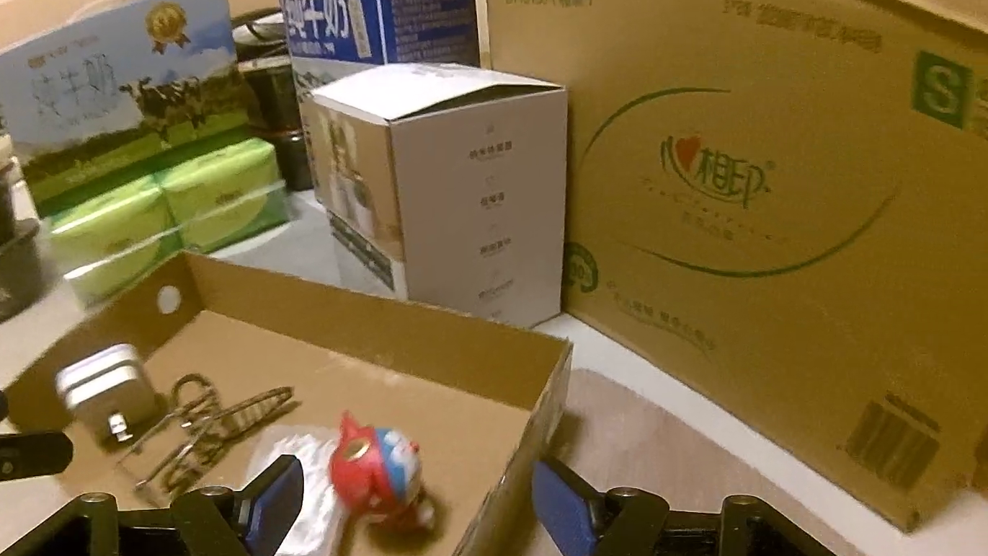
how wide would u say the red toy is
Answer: Just about 4.6cm.
